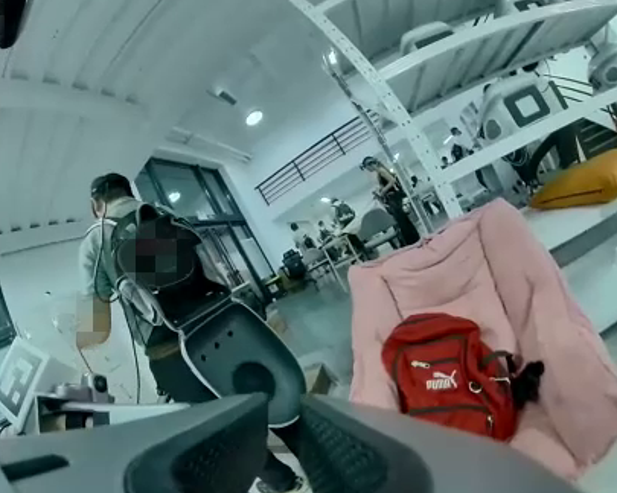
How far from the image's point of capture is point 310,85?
5710 millimetres

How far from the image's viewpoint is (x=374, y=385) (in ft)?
1.825

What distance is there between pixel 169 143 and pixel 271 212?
3.248 meters

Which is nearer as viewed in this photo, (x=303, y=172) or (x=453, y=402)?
(x=453, y=402)

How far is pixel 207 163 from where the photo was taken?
608.9 centimetres

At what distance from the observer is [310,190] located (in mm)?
6527

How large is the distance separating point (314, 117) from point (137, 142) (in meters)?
5.476

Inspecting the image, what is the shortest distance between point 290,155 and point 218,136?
206.0cm

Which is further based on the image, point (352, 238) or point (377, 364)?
point (352, 238)

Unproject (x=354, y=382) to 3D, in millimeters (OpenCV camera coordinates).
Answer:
(143, 394, 598)

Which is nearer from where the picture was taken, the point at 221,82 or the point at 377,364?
the point at 377,364

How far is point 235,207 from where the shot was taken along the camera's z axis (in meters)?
6.609

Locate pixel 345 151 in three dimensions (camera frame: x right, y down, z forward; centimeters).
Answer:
(102.2, -263.3, 630.0)

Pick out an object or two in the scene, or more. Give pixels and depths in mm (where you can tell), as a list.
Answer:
- backpack [447, 376]: 479 mm
- chair [550, 298]

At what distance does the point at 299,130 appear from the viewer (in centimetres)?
641.3

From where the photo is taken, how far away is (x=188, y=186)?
5.318 m

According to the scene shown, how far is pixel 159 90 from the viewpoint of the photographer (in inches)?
60.23

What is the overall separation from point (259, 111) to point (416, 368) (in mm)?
6788
